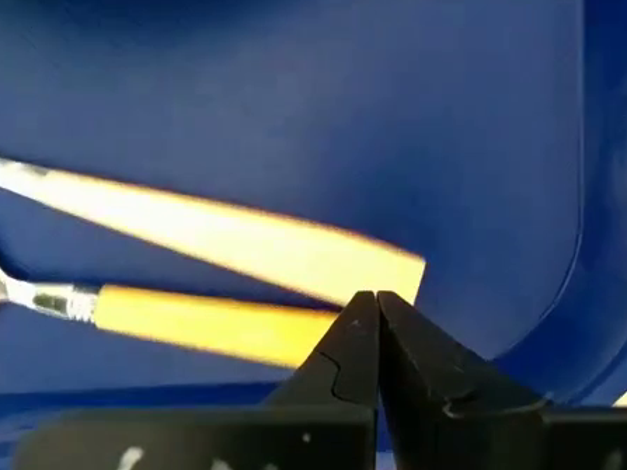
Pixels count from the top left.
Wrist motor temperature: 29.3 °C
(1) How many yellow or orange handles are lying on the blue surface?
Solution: There are two handles.
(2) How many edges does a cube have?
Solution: Twelve edges
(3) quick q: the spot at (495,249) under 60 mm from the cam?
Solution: nope
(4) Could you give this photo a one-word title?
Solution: Handles
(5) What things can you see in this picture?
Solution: Two utensils with yellow-orange handles, a blue tray-like surface and dark gripper fingers.
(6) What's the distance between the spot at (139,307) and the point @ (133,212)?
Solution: about 28 mm
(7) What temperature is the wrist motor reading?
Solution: 29.3 °C
